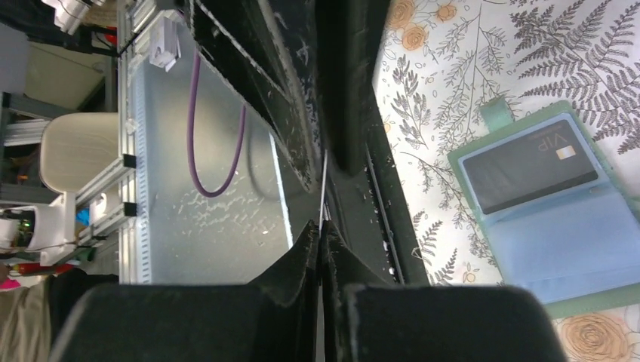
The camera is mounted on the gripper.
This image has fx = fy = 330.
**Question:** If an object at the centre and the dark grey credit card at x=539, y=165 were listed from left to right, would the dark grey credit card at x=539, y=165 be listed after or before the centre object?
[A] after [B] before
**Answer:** A

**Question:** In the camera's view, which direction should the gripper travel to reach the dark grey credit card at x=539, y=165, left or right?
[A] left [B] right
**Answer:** B

